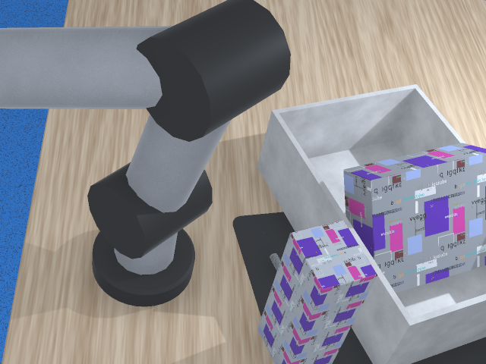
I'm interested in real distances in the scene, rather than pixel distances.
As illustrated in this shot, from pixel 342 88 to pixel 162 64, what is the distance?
724 mm

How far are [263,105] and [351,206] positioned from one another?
342 mm

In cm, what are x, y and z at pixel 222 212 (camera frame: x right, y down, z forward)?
(-3.0, 4.5, 111.0)

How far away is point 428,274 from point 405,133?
11.49 inches

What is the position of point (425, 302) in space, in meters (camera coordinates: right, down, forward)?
(0.256, 0.169, 1.056)

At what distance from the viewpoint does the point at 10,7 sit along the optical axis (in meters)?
2.40

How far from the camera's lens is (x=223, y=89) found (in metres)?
0.67

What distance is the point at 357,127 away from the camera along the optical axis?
3.953 feet

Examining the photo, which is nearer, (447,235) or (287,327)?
(287,327)

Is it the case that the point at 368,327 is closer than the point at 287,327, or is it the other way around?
the point at 287,327

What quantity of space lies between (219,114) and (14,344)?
43.4 centimetres

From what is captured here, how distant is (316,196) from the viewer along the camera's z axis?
1026 mm

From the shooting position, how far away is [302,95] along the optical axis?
1322 millimetres

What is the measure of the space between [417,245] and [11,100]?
561 millimetres

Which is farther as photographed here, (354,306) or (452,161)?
(452,161)

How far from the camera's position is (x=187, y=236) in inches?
40.30

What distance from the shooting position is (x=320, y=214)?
1.03 metres

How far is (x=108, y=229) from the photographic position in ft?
2.99

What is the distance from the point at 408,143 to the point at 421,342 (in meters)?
0.40

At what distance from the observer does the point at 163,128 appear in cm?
72.6

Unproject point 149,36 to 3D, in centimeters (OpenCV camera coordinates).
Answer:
(-8.7, -13.6, 70.0)

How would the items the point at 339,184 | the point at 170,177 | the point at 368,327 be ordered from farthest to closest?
the point at 339,184 → the point at 368,327 → the point at 170,177

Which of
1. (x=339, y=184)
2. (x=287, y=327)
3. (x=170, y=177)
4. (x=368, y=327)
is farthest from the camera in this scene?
(x=339, y=184)
